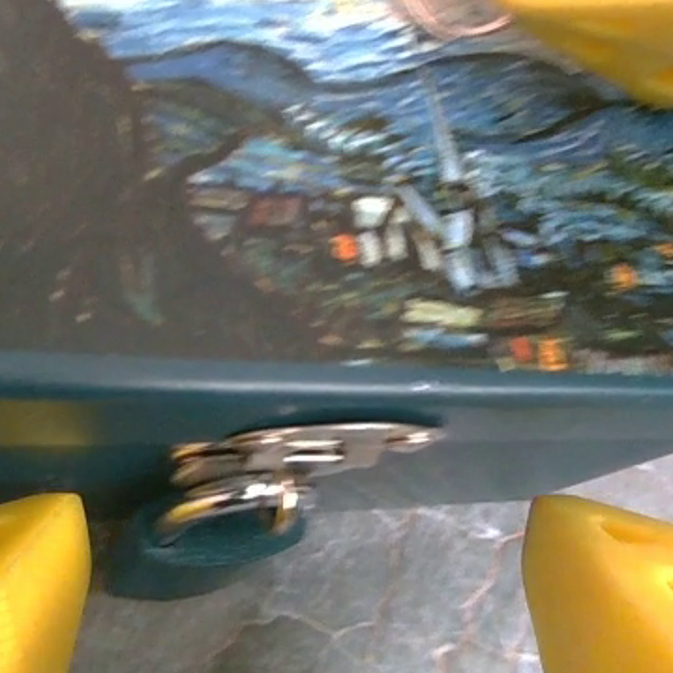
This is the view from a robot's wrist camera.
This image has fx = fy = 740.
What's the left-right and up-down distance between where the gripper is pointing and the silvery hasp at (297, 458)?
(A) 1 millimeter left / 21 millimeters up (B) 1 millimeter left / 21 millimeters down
(A) 1 millimeter left / 21 millimeters up
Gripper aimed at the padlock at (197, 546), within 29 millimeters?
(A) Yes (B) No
(A) Yes
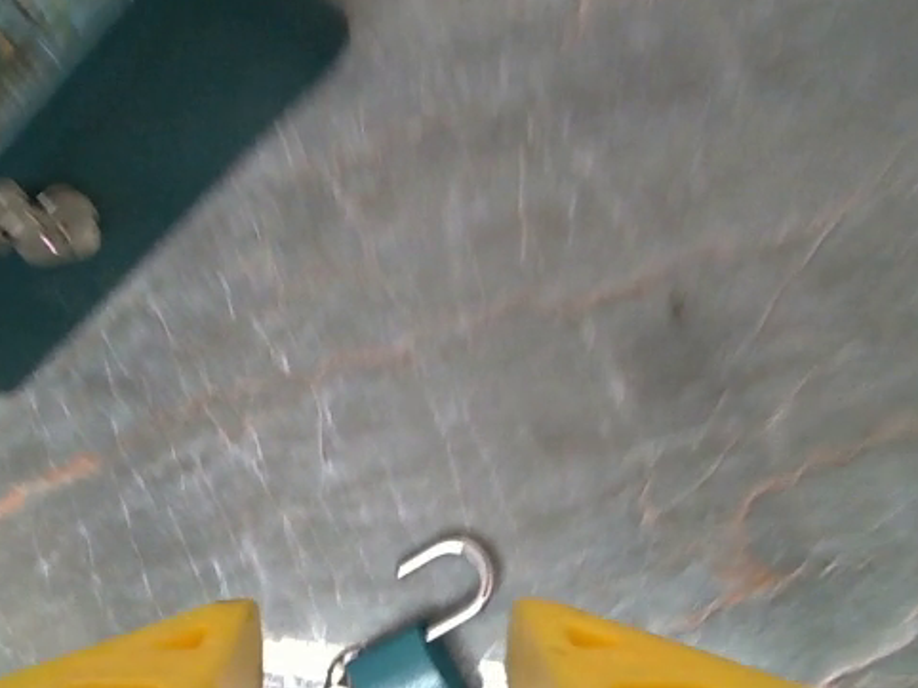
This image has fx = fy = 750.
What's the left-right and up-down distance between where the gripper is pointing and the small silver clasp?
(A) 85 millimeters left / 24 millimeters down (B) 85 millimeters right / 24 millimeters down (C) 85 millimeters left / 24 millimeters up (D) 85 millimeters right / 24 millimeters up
(C) 85 millimeters left / 24 millimeters up
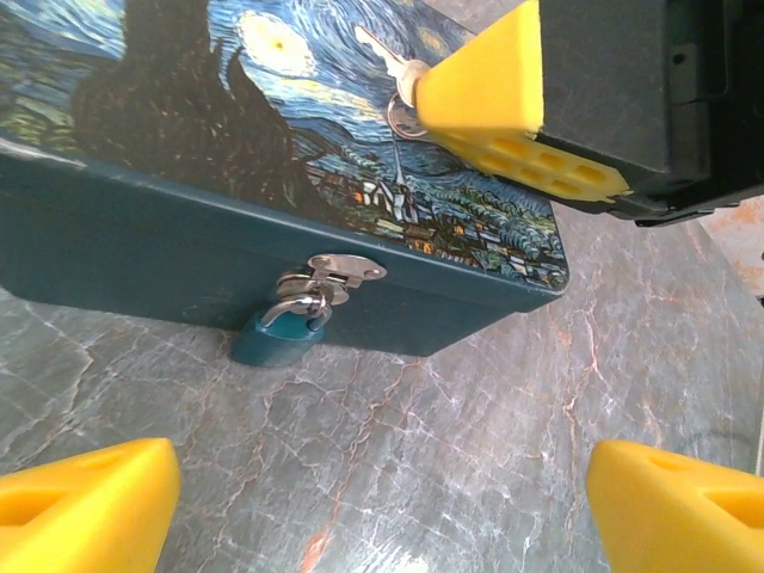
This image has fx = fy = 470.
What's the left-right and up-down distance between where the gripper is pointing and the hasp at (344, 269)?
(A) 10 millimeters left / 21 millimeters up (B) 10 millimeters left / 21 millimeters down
(A) 10 millimeters left / 21 millimeters up
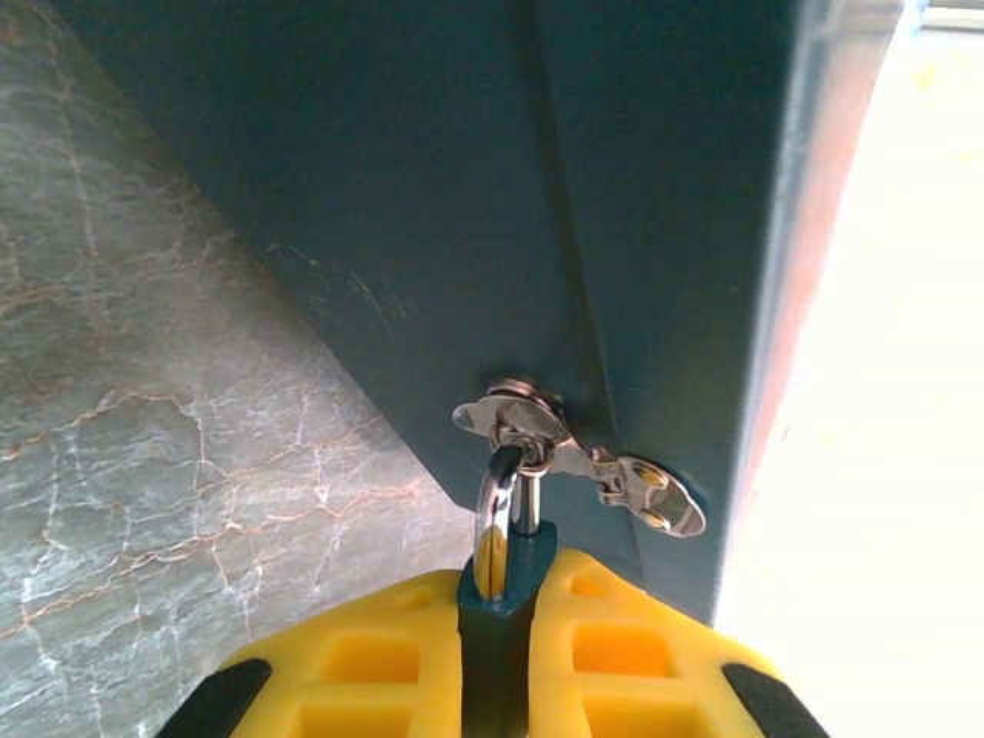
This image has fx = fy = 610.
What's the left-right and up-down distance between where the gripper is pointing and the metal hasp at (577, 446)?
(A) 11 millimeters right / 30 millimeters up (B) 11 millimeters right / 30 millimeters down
(A) 11 millimeters right / 30 millimeters up
